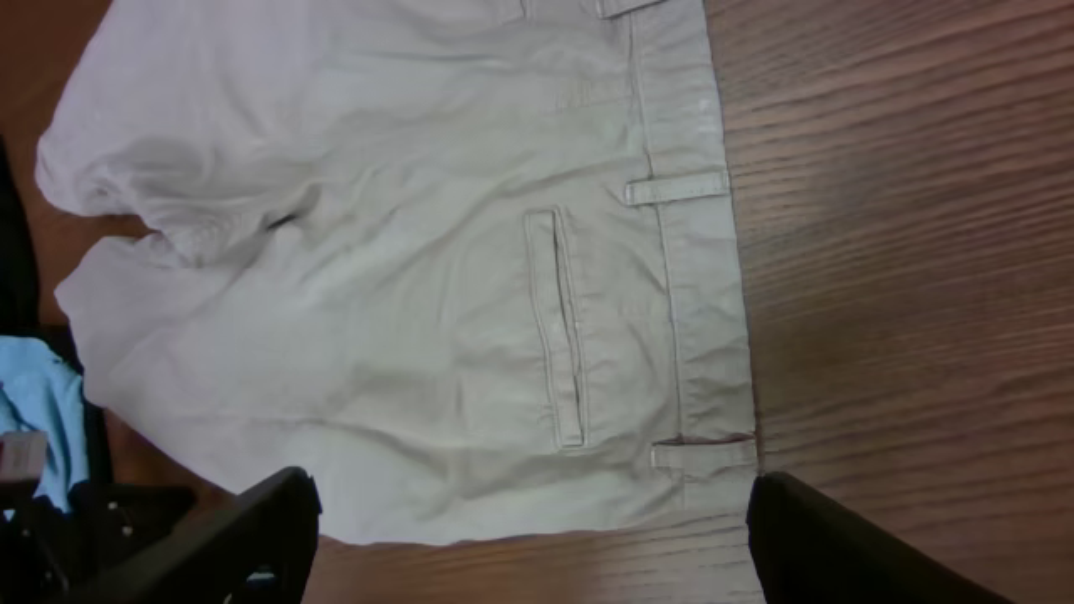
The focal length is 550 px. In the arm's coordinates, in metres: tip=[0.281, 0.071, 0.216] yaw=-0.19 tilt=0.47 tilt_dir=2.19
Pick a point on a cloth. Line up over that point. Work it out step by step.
Cloth: at (420, 312)
Going straight down, the gripper lands at: (671, 321)
Error right in the image ≈ -0.164 m
Error up in the image ≈ -0.004 m
Image right, in the arm's axes = (cos(yaw), sin(yaw)) = (cos(-0.19), sin(-0.19)) = (0.982, -0.189)
Image up, in the arm's axes = (-sin(yaw), cos(yaw)) = (0.189, 0.982)
Move = error right × image right + error up × image up = -0.164 × (0.982, -0.189) + (-0.004) × (0.189, 0.982) = (-0.162, 0.027) m
New position = tip + move = (0.281, 0.071) + (-0.162, 0.027) = (0.119, 0.098) m
Distance to move = √((-0.162)² + 0.027²) = 0.164 m
Lined up to begin with (within 0.02 m)? 0.164 ≥ 0.02, so no
